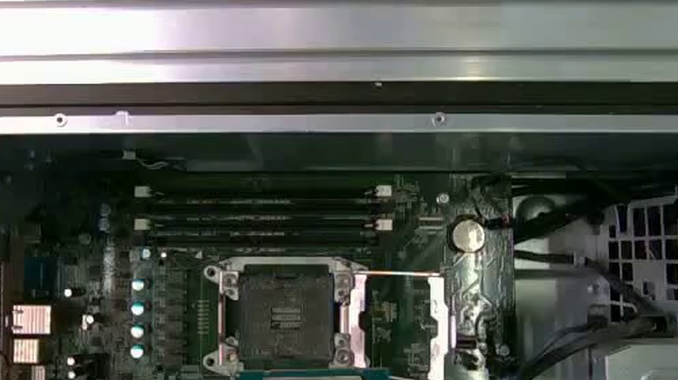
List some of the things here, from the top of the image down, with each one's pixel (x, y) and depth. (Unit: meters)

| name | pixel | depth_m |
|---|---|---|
| black RAM module slot | [326, 191] | 0.339 |
| black RAM module slot | [154, 206] | 0.335 |
| black RAM module slot | [226, 219] | 0.340 |
| black cable | [544, 225] | 0.345 |
| black RAM module slot | [210, 229] | 0.340 |
| black RAM module slot | [269, 234] | 0.339 |
| black RAM module slot | [176, 244] | 0.340 |
| black cable | [644, 304] | 0.302 |
| black cable | [563, 333] | 0.344 |

